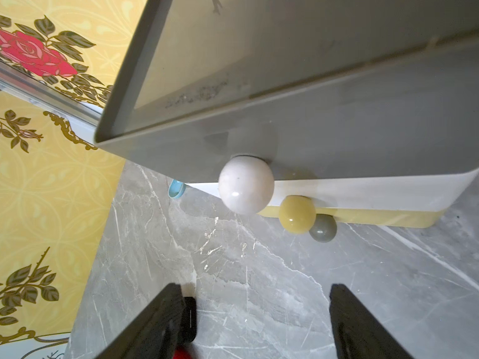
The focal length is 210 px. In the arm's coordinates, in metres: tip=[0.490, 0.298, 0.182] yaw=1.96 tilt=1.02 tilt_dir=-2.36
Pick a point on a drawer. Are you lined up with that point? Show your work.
Drawer: at (334, 132)
Where the gripper would land if lowered straight down: (336, 288)
Offset right in the picture ~ 0.048 m
Offset up in the picture ~ 0.051 m
Picture right, in the arm's axes = (cos(yaw), sin(yaw)) = (cos(1.96), sin(1.96)) = (-0.379, 0.925)
Picture up, in the arm's axes = (-sin(yaw), cos(yaw)) = (-0.925, -0.379)
Move = offset right * picture right + offset up * picture up = 0.048 * (-0.379, 0.925) + 0.051 * (-0.925, -0.379) = (-0.065, 0.025) m
New position = tip + move = (0.490, 0.298) + (-0.065, 0.025) = (0.425, 0.323) m
Length of the move = sqrt((-0.065)**2 + 0.025**2) = 0.070 m
Lined up (within 0.02 m)? 0.070 >= 0.02, so no
